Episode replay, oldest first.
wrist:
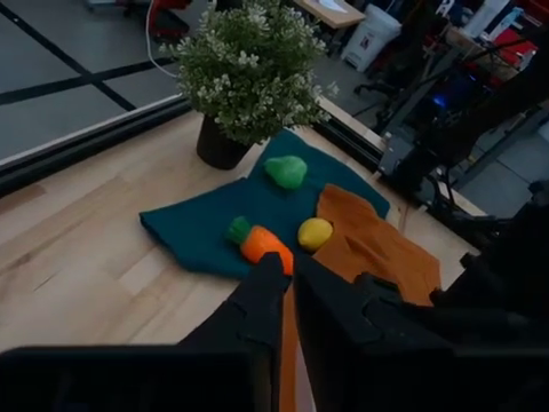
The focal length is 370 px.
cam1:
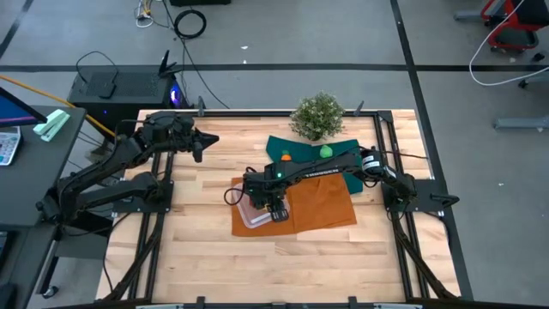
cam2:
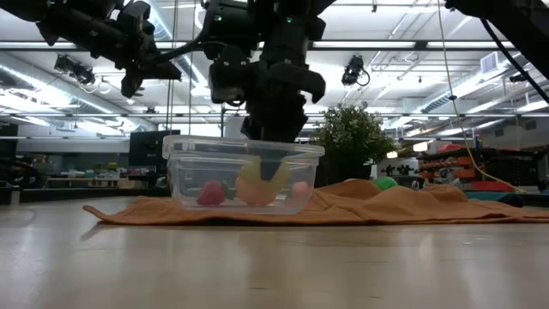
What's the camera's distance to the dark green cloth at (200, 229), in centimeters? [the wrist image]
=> around 40.9 cm
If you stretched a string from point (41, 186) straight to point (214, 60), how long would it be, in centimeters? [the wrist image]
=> around 22.4 cm
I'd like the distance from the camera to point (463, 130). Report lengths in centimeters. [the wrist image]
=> around 59.6 cm
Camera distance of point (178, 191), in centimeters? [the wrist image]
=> around 44.7 cm
